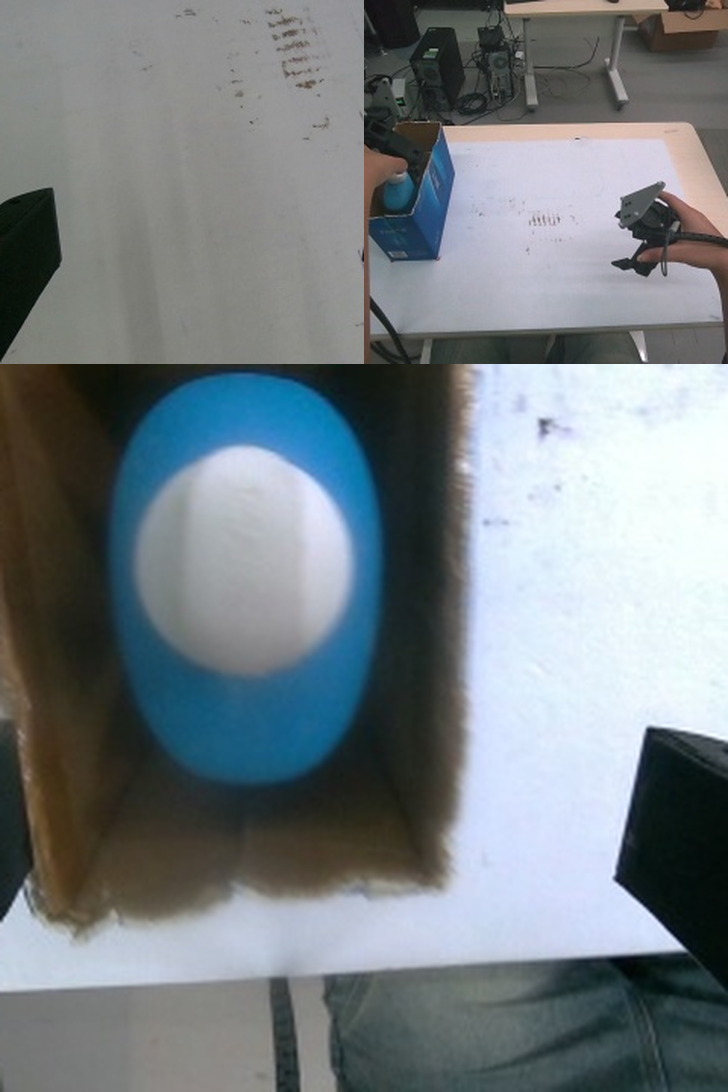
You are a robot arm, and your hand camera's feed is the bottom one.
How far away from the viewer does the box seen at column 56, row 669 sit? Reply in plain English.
Its depth is about 15.6 cm.

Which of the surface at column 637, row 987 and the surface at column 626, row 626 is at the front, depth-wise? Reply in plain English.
The surface at column 626, row 626 is closest.

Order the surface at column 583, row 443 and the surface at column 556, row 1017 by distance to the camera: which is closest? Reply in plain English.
The closer one is the surface at column 583, row 443.

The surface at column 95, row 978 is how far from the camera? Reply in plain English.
The camera is 32.7 cm from the surface at column 95, row 978.

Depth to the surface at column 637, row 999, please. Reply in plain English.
54.3 cm from the camera.

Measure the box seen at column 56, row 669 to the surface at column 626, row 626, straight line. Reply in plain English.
About 25.0 cm apart.

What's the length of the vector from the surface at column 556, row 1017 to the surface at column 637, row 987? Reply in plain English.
About 8.1 cm apart.

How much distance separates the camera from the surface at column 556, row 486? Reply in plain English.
I'd say 29.2 cm.

